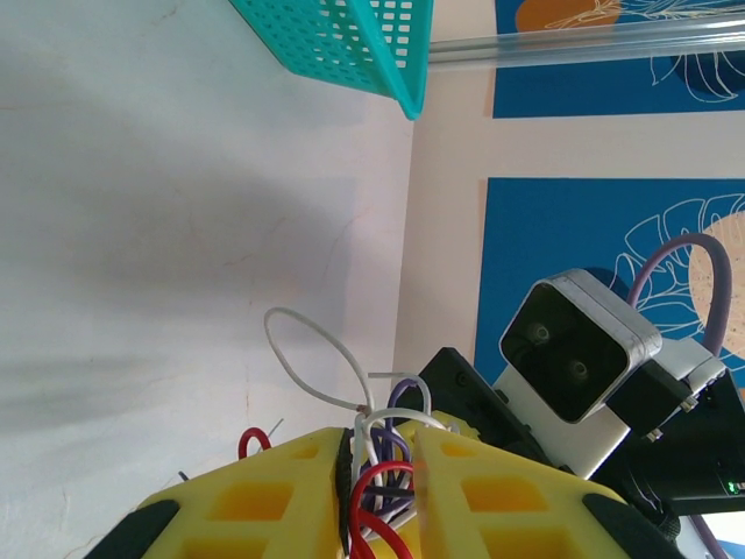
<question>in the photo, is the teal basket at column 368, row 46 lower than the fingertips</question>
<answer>No.</answer>
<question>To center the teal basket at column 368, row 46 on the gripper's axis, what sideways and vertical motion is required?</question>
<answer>0.6 centimeters to the left, 7.9 centimeters up.</answer>
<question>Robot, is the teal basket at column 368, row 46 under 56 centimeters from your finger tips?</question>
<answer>Yes.</answer>
